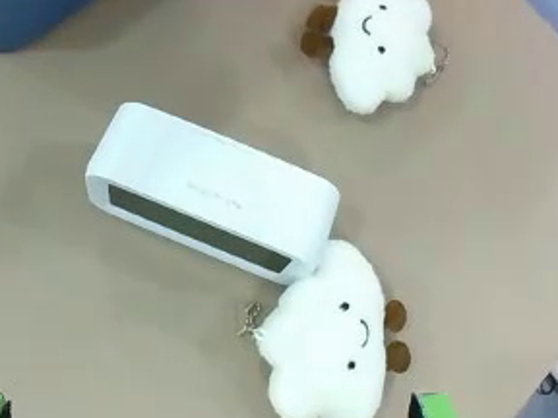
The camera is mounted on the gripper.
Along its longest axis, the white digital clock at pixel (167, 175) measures 133 mm.
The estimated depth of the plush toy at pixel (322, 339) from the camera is 378 mm.
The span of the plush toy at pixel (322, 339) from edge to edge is 91 mm.
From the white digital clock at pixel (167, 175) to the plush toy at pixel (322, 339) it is 123 mm.
